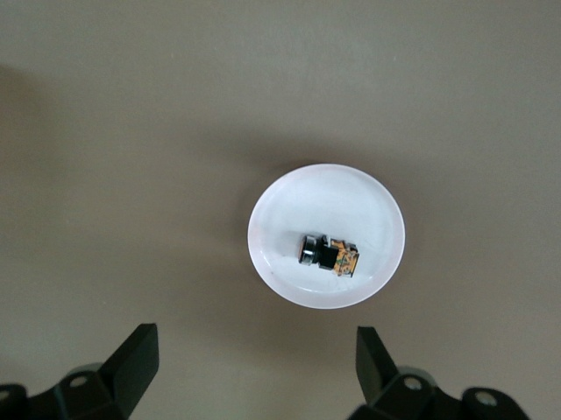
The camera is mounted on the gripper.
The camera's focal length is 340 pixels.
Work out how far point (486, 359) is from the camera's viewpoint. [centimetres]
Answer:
45 centimetres.
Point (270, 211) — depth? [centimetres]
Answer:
41 centimetres.
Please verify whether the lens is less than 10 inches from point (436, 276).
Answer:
No.
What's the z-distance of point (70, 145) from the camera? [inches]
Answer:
16 inches.
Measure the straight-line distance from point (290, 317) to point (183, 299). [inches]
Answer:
6 inches.
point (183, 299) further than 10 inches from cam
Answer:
Yes.
